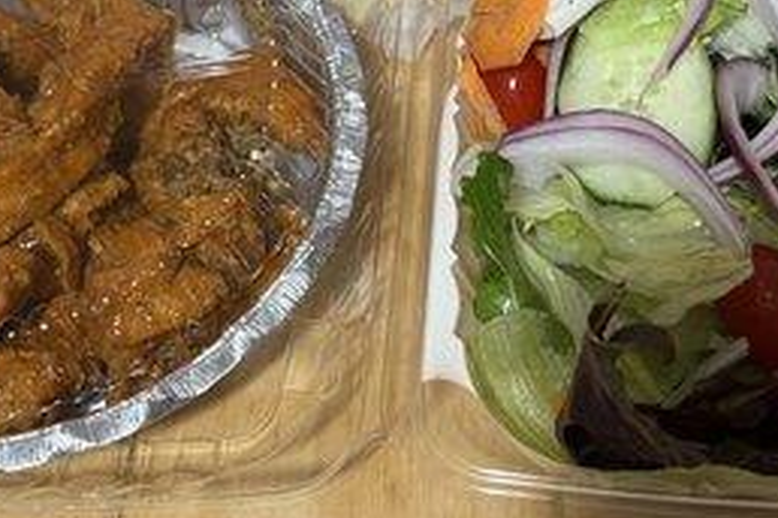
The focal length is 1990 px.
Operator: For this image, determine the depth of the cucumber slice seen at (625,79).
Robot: 0.513 meters
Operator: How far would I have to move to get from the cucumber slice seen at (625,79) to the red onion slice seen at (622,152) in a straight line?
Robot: 0.025 meters
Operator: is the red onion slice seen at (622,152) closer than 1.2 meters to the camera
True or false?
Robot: true
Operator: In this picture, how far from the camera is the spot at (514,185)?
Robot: 0.505 meters
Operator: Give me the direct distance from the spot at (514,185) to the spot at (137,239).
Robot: 0.099 meters
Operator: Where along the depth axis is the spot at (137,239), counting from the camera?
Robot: 0.515 meters
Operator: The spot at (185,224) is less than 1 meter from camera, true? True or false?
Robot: true
